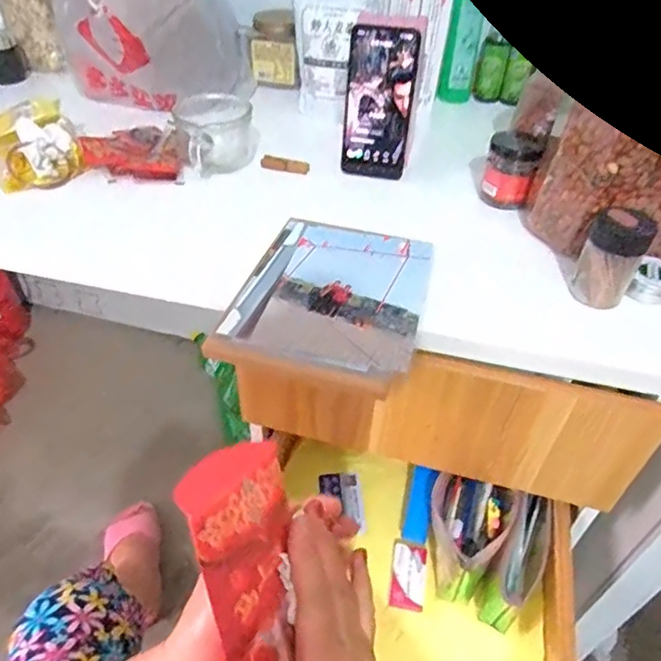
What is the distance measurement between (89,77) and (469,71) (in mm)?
582

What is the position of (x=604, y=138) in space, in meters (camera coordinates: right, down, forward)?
(0.240, -0.169, 0.477)

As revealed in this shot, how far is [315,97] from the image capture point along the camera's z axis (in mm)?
787

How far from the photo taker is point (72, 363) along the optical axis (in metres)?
1.445

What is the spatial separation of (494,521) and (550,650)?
0.145m

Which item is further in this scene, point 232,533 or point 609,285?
point 609,285

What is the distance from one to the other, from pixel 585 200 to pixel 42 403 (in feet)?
4.304

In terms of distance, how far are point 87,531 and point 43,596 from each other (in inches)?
22.98

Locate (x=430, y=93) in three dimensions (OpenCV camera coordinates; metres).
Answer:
(0.149, -0.351, 0.806)

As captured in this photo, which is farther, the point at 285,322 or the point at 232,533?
the point at 285,322

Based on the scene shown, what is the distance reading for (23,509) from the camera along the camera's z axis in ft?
3.835

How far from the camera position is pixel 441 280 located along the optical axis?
69.9 cm

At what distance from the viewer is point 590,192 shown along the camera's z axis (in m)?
0.507

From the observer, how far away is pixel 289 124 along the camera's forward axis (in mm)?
855

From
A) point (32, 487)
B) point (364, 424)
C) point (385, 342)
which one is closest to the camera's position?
point (385, 342)

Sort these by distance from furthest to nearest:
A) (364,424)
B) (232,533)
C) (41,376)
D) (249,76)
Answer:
1. (41,376)
2. (249,76)
3. (364,424)
4. (232,533)

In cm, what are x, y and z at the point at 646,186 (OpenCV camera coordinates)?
(28.2, -12.9, 48.6)

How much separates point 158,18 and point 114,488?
955mm

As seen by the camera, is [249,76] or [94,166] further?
[249,76]

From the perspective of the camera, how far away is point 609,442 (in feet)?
1.581

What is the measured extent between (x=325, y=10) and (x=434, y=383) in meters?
0.539

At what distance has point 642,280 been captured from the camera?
1.687 feet

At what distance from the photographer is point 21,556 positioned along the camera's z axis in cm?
110.7
